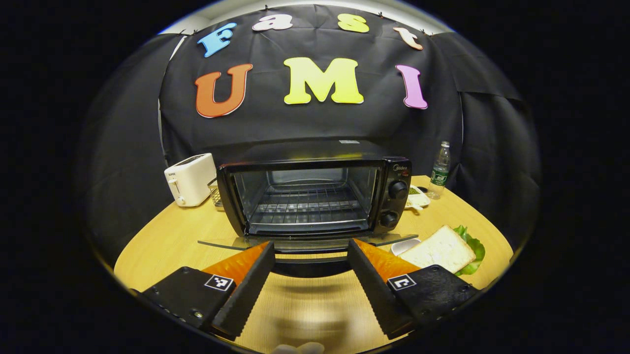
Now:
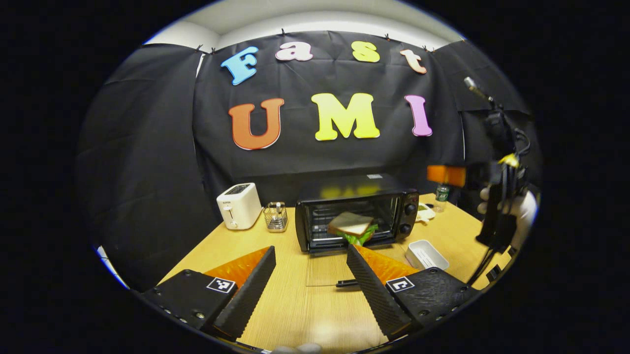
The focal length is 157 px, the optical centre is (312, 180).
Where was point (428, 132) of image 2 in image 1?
[423, 104]
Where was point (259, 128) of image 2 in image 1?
[223, 94]
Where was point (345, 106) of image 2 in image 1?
[323, 69]
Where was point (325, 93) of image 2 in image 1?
[301, 57]
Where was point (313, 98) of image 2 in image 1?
[286, 62]
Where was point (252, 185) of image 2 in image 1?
[207, 155]
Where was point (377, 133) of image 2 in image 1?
[360, 99]
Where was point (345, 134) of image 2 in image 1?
[321, 98]
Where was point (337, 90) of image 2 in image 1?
[315, 54]
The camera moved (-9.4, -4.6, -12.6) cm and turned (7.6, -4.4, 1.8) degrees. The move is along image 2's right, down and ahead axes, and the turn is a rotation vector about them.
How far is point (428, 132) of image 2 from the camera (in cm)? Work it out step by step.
Match in image 1: (423, 104)
Lens distortion: too large to triangulate
Depth by eye ≈ 69.1 cm
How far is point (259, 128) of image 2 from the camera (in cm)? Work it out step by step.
Match in image 1: (223, 94)
Lens distortion: too large to triangulate
Depth by eye ≈ 70.9 cm
